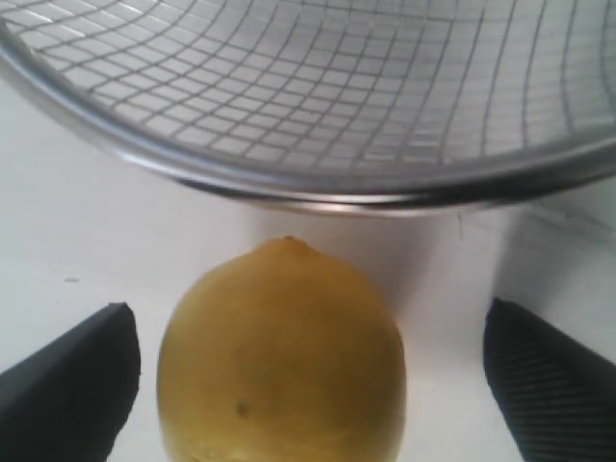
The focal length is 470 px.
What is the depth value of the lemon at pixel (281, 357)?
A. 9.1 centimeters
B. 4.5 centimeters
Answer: A
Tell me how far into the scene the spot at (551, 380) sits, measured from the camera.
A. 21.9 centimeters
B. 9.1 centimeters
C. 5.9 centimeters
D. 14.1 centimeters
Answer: B
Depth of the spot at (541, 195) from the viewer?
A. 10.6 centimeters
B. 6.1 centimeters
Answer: B
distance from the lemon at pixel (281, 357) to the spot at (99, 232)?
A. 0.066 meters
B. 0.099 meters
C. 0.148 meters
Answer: B
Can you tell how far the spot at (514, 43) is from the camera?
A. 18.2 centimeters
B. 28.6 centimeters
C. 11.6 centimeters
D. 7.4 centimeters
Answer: C
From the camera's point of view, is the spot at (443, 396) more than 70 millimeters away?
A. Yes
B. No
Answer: A
